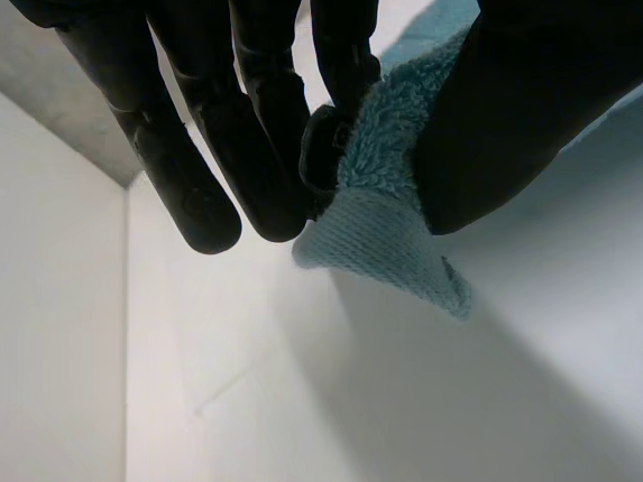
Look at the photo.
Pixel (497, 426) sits 0.172m from the camera.
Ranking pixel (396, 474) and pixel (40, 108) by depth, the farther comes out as pixel (40, 108).
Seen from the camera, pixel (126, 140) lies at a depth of 0.704m.
